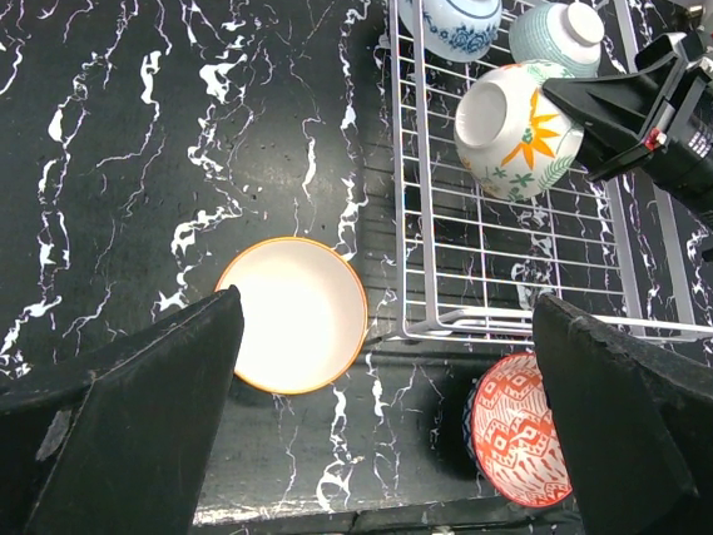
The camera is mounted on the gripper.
The fingertips would draw even with the cream bowl at (291, 313) after a forward move of 4.6 inches.
The off-center distance of the cream bowl at (291, 313) from the gripper centerline is 3.0 inches left.
